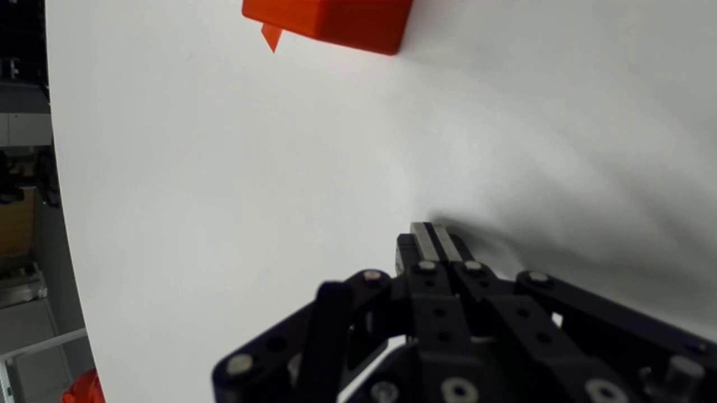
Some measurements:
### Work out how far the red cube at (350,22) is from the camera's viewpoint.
That's 14.4 centimeters.

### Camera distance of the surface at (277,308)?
Depth: 26.7 centimeters.

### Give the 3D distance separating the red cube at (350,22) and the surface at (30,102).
It comes to 511.0 centimeters.

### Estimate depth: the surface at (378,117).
Its depth is about 18.5 centimeters.

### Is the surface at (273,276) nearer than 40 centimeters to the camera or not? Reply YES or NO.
YES.

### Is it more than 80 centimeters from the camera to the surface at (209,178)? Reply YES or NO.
NO.

